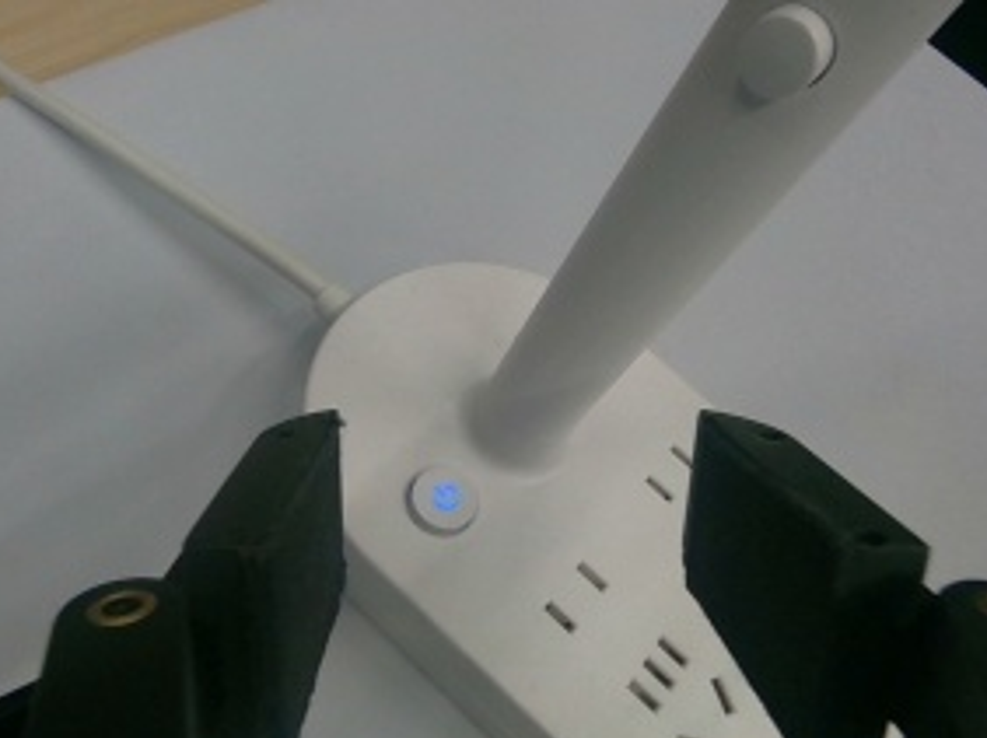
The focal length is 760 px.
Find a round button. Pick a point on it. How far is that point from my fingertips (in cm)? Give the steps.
Where the fingertips would meet: at (512, 470), depth ≈ 11.4 cm
Round button: at (439, 494), depth ≈ 17.0 cm
Ahead = object depth - fingertip depth = 17.0 - 11.4 = 5.6 cm
Right of the fingertips ≈ -1.2 cm
Down from the fingertips ≈ 0.9 cm
Straight-line distance = sqrt(ahead^2 + right^2 + down^2) = sqrt(5.6^2 + (-1.2)^2 + 0.9^2) = 5.8 cm
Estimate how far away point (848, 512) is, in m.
0.07
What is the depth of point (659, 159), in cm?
10.7
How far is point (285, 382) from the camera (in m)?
0.21
